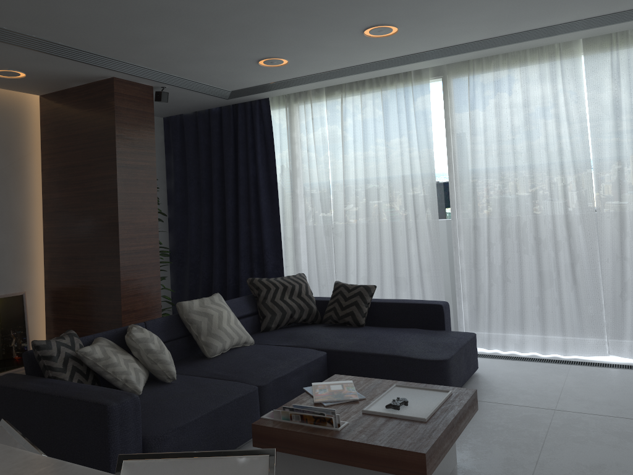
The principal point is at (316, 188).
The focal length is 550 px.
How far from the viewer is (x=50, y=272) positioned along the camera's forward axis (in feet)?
16.8

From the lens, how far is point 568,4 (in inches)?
142

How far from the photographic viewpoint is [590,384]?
3.74 meters

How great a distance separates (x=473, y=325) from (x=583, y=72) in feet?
7.74

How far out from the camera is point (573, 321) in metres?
4.43

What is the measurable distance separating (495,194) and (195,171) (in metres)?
3.41

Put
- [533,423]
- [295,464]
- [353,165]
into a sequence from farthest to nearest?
1. [353,165]
2. [533,423]
3. [295,464]

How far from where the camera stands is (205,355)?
146 inches

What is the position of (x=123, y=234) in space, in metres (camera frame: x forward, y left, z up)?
(4.71, 1.66, -0.40)

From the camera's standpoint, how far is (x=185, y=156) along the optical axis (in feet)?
21.4

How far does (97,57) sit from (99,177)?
1139 millimetres

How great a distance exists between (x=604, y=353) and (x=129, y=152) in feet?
14.0

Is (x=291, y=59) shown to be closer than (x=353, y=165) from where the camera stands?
Yes

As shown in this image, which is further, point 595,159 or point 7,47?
point 595,159

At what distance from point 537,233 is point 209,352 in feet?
9.12

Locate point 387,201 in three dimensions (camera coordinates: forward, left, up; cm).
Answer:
(533, -69, -13)

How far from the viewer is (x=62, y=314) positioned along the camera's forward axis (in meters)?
5.02

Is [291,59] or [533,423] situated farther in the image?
[291,59]

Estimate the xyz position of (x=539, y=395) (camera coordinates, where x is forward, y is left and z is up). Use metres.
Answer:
(3.58, -1.46, -1.35)

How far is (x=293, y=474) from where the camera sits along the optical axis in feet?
7.86

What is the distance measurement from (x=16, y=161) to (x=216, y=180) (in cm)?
199

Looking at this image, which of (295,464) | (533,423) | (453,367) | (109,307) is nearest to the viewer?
(295,464)

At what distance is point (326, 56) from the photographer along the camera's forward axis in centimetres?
448
